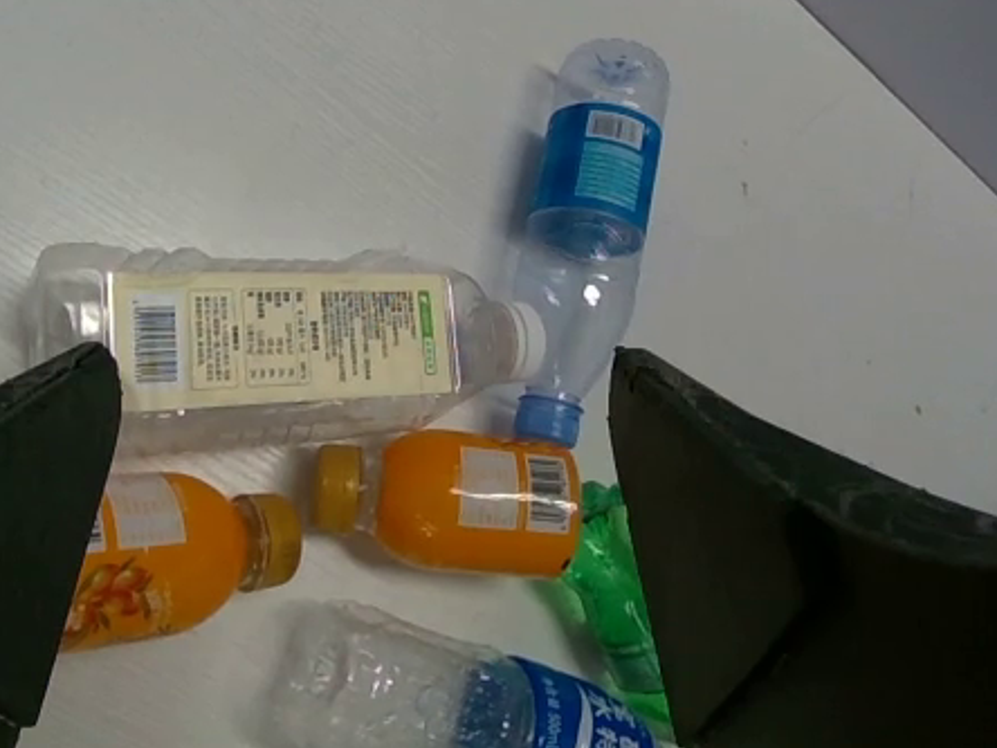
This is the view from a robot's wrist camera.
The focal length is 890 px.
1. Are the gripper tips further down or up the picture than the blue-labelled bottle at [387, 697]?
up
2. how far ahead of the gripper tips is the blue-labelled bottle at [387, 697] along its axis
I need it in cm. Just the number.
2
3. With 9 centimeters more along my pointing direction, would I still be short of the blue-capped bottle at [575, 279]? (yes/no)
yes
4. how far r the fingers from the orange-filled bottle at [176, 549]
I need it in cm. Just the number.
21
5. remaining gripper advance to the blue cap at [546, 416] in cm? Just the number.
14
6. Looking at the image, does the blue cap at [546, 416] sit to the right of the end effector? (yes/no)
yes
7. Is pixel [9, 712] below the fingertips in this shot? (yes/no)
yes
